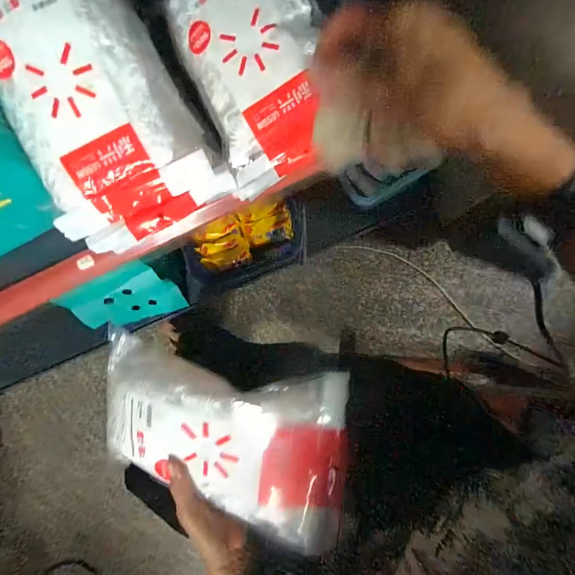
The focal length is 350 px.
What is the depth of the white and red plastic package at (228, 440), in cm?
35.2
